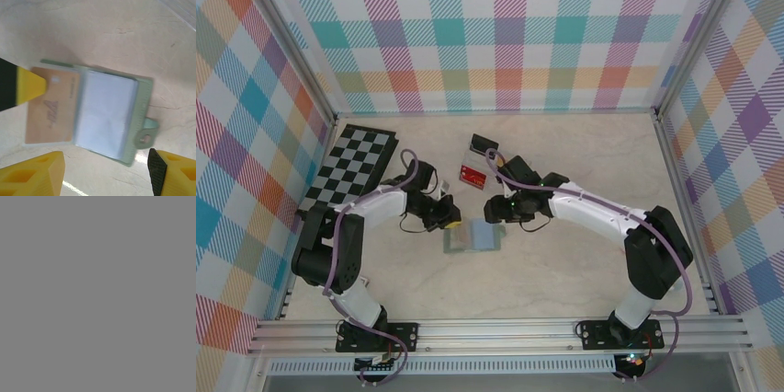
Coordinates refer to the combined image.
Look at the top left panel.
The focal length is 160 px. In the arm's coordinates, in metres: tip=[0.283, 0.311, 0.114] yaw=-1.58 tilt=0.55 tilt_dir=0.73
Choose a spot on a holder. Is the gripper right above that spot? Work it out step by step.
Holder: at (110, 118)
Where the gripper would land: (138, 124)
Error right in the image ≈ -0.032 m
Error up in the image ≈ 0.006 m
Image right, in the arm's axes = (cos(yaw), sin(yaw)) = (cos(-1.58), sin(-1.58)) = (-0.009, -1.000)
Image up, in the arm's axes = (-sin(yaw), cos(yaw)) = (1.000, -0.009)
Move = error right * image right + error up * image up = -0.032 * (-0.009, -1.000) + 0.006 * (1.000, -0.009) = (0.006, 0.032) m
Target = tip + move = (0.283, 0.311) + (0.006, 0.032) = (0.289, 0.343) m
Distance to move = sqrt(0.006^2 + 0.032^2) = 0.033 m
Lined up (within 0.02 m)? 0.033 >= 0.02, so no
